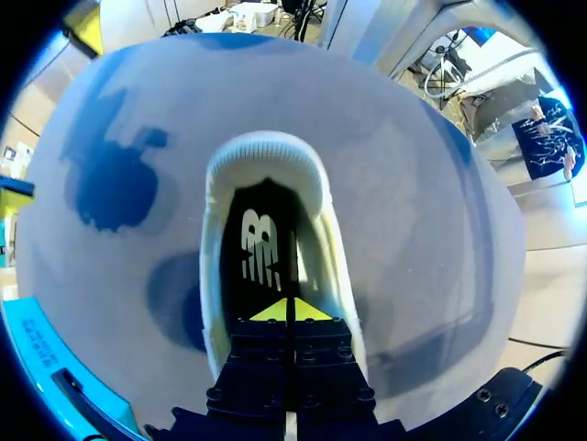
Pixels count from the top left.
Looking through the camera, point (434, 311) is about 7.5 inches away.
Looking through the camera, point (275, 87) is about 7.6 inches away.
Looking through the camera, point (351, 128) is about 7.9 inches away.
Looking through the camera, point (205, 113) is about 7.0 inches away.
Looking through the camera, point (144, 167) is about 6.4 inches away.
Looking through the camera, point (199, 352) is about 5.9 inches away.
